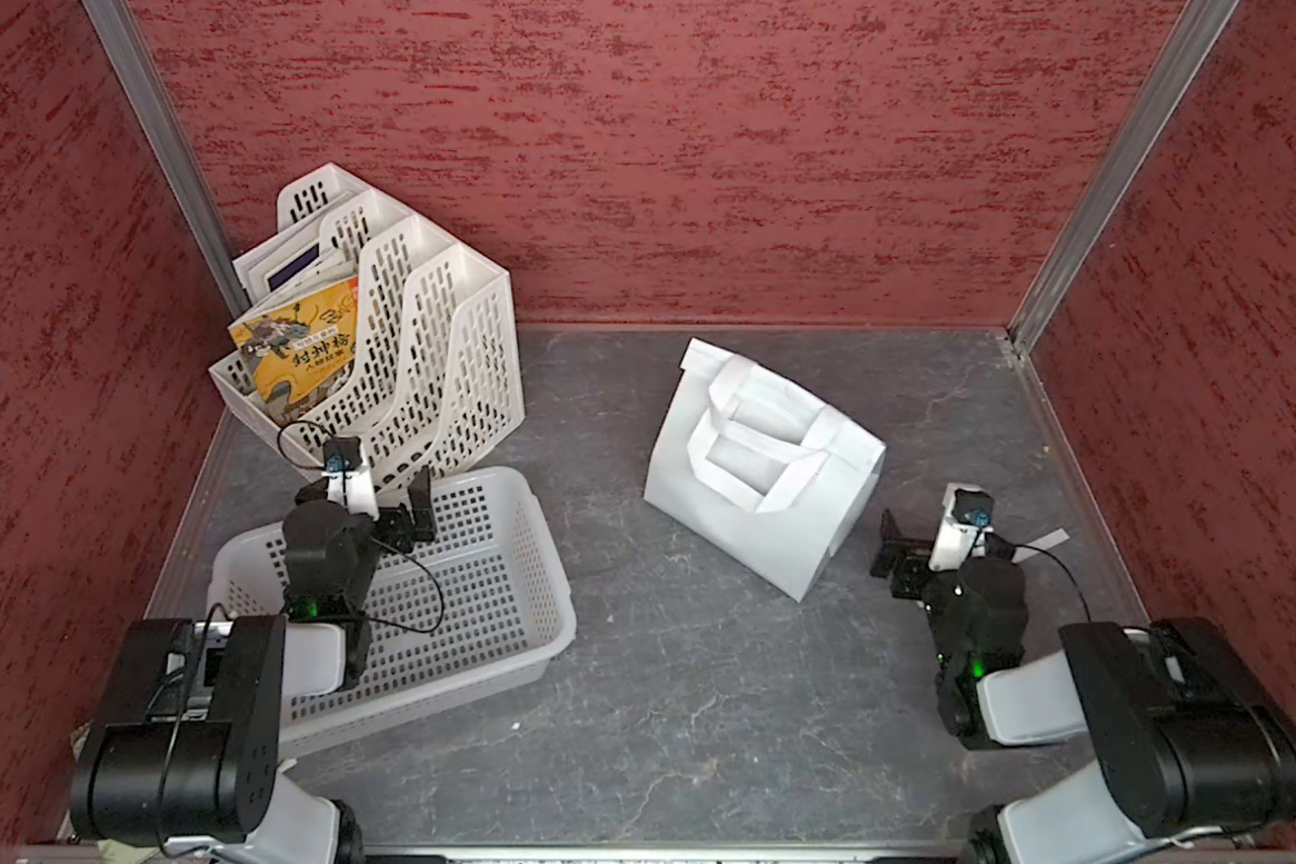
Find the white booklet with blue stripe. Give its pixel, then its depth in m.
(281, 276), 0.951 m
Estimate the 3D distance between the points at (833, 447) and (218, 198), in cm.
86.3
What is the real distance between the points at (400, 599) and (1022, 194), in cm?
96.2
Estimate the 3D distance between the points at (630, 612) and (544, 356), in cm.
42.6
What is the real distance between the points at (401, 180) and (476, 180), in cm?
9.9
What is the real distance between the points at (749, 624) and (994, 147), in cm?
67.6
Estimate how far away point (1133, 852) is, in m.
0.54
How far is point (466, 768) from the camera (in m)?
0.83
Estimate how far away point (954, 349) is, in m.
1.22
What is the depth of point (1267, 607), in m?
0.82
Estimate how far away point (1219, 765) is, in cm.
45.2
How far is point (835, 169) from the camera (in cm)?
105.8
